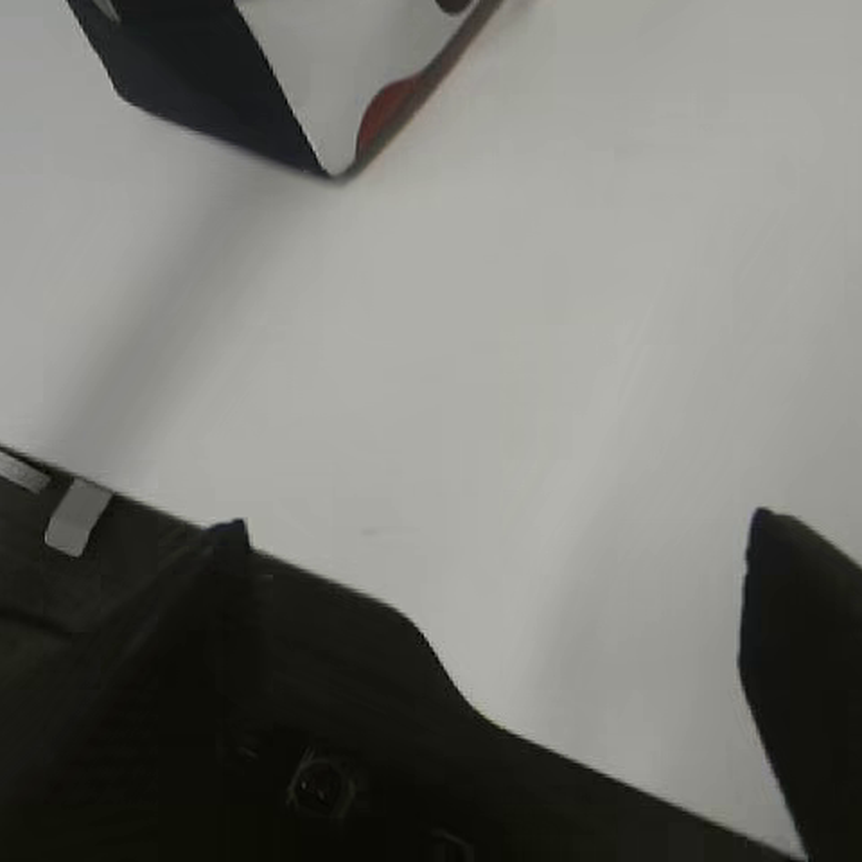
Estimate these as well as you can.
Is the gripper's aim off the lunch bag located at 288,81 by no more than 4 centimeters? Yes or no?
No

